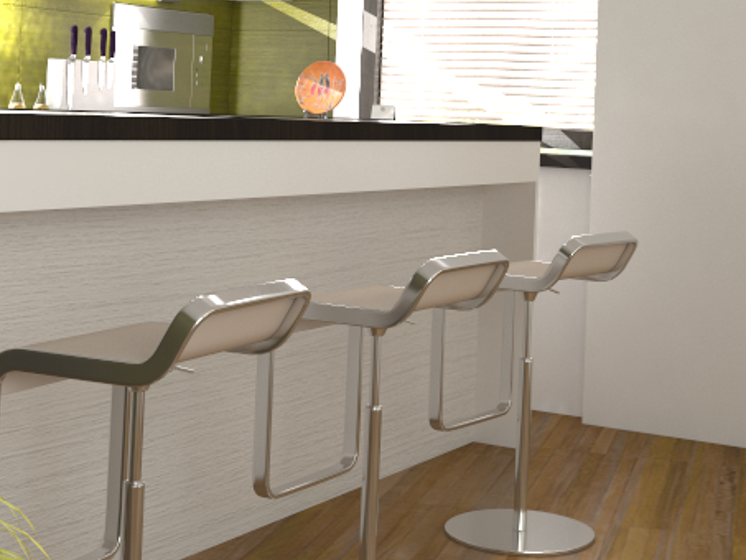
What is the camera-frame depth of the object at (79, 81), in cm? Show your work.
Edge pixels: (45, 84), (111, 84)
True size across the view: about 25.0 cm
Apparent size = 111 - 45 = 66 px
Focal length: about 1460 px
Depth = focal length * true size / apparent size = 1460 * 25.0 / 66 = 553.0 cm
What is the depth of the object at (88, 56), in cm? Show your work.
Edge pixels: (86, 28), (88, 94)
True size across the view: about 25.2 cm
Apparent size = sqrt((88 - 86)^2 + (94 - 28)^2) = 66 px
Depth = focal length * true size / apparent size = 1460 * 25.2 / 66 = 557.5 cm
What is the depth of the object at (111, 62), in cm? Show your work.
Edge pixels: (112, 30), (110, 89)
True size across the view: about 22.8 cm
Apparent size = sqrt((112 - 110)^2 + (89 - 30)^2) = 59 px
Depth = focal length * true size / apparent size = 1460 * 22.8 / 59 = 564.2 cm
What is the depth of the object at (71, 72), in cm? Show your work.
Edge pixels: (74, 25), (68, 109)
True size across the view: about 31.5 cm
Apparent size = sqrt((74 - 68)^2 + (109 - 25)^2) = 84 px
Depth = focal length * true size / apparent size = 1460 * 31.5 / 84 = 547.5 cm
